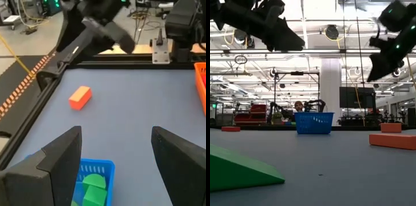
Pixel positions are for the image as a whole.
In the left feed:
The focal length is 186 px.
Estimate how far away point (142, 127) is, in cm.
40.6
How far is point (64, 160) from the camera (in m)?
0.08
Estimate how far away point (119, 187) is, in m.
0.31
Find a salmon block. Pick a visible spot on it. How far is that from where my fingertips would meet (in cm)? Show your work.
Where the fingertips would meet: pixel (116, 137), depth ≈ 11.0 cm
Salmon block: pixel (80, 98), depth ≈ 46.4 cm
Ahead = object depth - fingertip depth = 46.4 - 11.0 = 35.4 cm
Right of the fingertips ≈ -5.6 cm
Down from the fingertips ≈ -3.6 cm
Total distance = √(ahead² + right² + down²) = √(35.4² + (-5.6)² + (-3.6)²) = 36.0 cm
